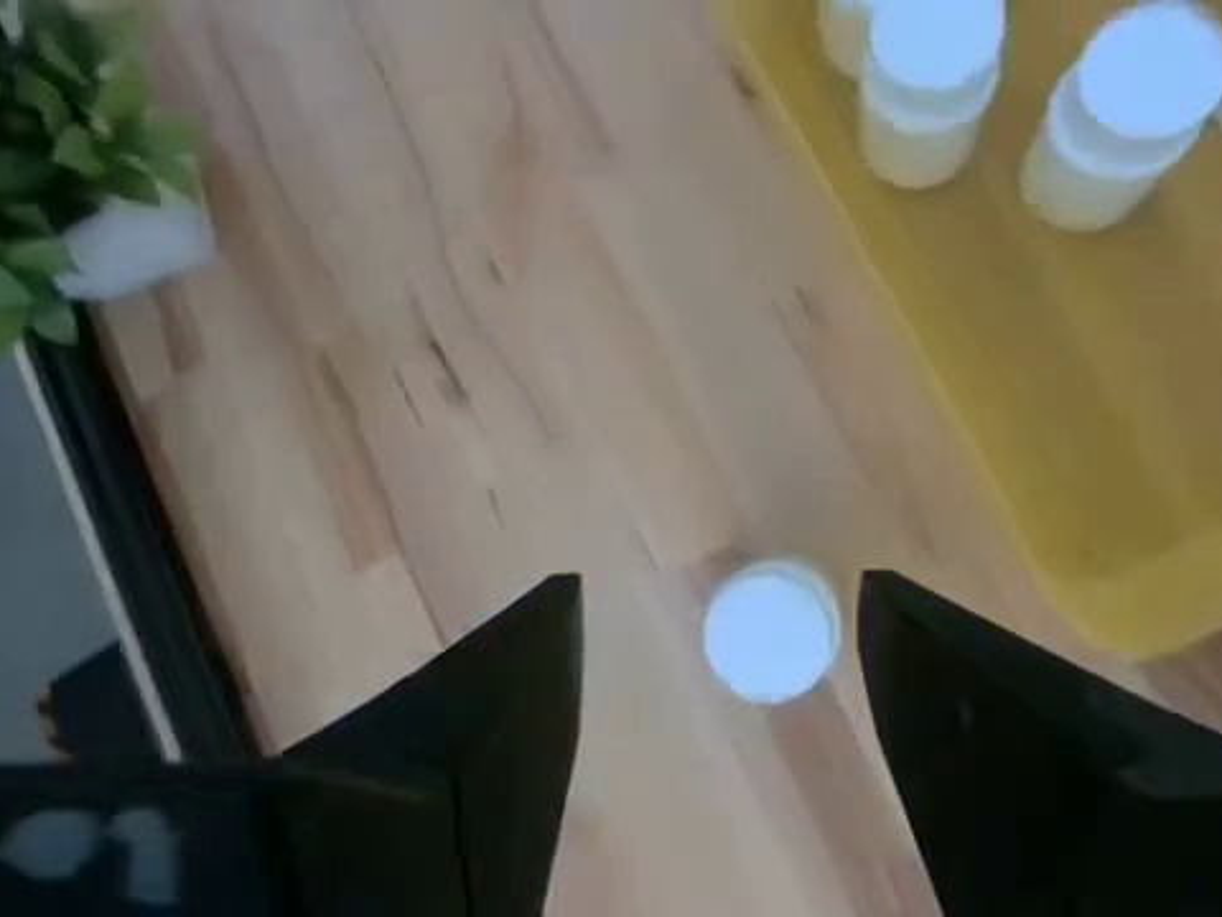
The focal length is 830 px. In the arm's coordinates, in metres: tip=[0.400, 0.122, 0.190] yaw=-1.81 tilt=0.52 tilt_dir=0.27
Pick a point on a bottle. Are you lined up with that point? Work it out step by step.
Bottle: at (770, 632)
Going straight down, the gripper lands at: (819, 579)
Error right in the picture ~ -0.013 m
Error up in the picture ~ -0.014 m
Picture right, in the arm's axes = (cos(yaw), sin(yaw)) = (cos(-1.81), sin(-1.81)) = (-0.237, -0.972)
Picture up, in the arm's axes = (-sin(yaw), cos(yaw)) = (0.972, -0.237)
Move = error right * picture right + error up * picture up = -0.013 * (-0.237, -0.972) + (-0.014) * (0.972, -0.237) = (-0.011, 0.016) m
Target = tip + move = (0.400, 0.122) + (-0.011, 0.016) = (0.389, 0.138) m
Distance to move = sqrt((-0.011)**2 + 0.016**2) = 0.019 m
Lined up (within 0.02 m)? 0.019 < 0.02, so yes
